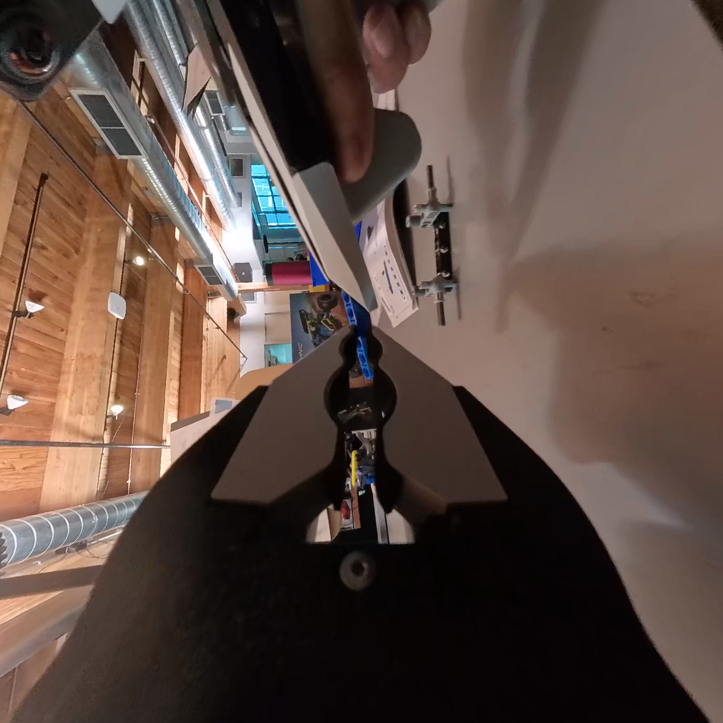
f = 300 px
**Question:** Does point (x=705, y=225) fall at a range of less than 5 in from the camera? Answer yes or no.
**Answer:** Yes.

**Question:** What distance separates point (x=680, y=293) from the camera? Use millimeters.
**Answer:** 75

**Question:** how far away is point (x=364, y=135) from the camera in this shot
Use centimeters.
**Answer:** 10.8

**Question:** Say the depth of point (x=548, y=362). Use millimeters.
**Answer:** 122

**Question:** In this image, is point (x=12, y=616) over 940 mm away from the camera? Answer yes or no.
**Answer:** Yes.

